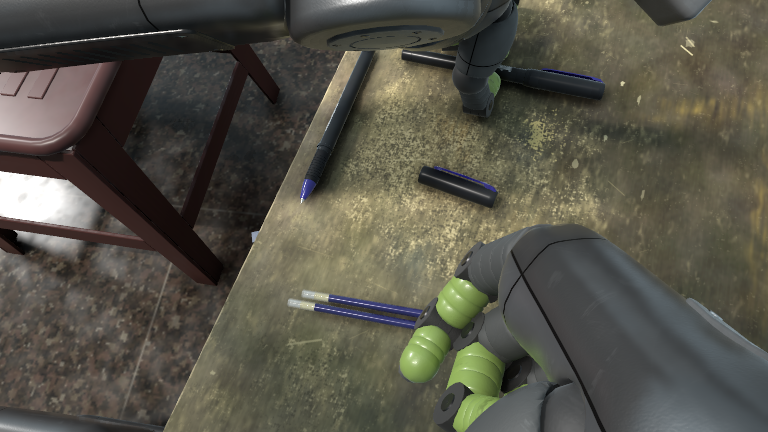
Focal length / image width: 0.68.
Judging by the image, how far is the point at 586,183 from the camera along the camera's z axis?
1.122 ft

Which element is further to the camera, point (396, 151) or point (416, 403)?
point (396, 151)

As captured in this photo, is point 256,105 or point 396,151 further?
point 256,105

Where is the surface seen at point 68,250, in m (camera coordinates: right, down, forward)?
(-0.444, 0.049, 0.747)

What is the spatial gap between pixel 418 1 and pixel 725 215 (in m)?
0.267

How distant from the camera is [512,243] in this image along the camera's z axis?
14.9 centimetres

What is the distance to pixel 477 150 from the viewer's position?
14.17 inches

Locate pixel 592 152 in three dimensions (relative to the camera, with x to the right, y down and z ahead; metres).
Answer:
(0.138, -0.042, 0.351)

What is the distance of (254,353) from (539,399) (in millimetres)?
250

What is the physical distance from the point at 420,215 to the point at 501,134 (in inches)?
3.22

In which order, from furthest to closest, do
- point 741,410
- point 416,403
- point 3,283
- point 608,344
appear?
point 3,283, point 416,403, point 608,344, point 741,410

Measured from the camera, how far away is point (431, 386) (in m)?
0.299

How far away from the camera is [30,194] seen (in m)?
0.793

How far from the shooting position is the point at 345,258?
0.336 meters

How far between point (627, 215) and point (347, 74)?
218mm

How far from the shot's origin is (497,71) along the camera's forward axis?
0.374m

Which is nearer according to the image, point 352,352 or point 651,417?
point 651,417

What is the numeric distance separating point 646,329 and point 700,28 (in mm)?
381

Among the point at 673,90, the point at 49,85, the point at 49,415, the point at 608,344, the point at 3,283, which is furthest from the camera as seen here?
the point at 3,283

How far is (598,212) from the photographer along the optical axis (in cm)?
33.3

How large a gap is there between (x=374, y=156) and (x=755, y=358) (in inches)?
11.75

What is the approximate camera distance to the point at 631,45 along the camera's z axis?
384 mm

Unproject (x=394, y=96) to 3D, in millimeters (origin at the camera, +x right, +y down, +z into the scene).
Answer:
(8, -87, 385)
